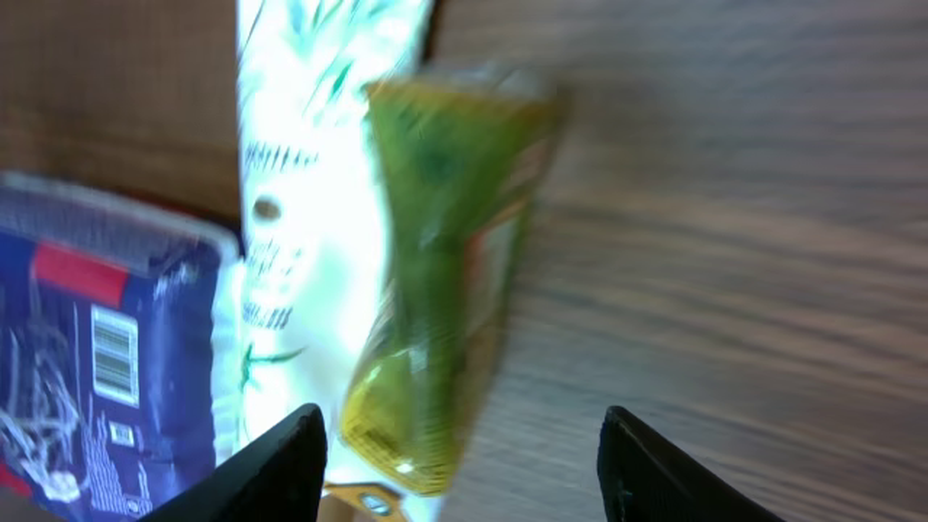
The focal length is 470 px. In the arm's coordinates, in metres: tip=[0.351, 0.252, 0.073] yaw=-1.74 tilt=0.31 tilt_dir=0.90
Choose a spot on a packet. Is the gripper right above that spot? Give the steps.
Packet: at (121, 270)
Where the gripper would land: (520, 298)
Offset right in the image ≈ -0.123 m
Offset up in the image ≈ 0.013 m
Image right, in the arm's axes = (cos(yaw), sin(yaw)) = (cos(-1.74), sin(-1.74)) = (-0.168, -0.986)
Image up, in the arm's axes = (-sin(yaw), cos(yaw)) = (0.986, -0.168)
Move = offset right * image right + offset up * image up = -0.123 * (-0.168, -0.986) + 0.013 * (0.986, -0.168) = (0.033, 0.119) m
New position = tip + move = (0.351, 0.252) + (0.033, 0.119) = (0.384, 0.371) m
Length of the move = sqrt(0.033^2 + 0.119^2) = 0.123 m
Lined up (within 0.02 m)? 0.123 >= 0.02, so no
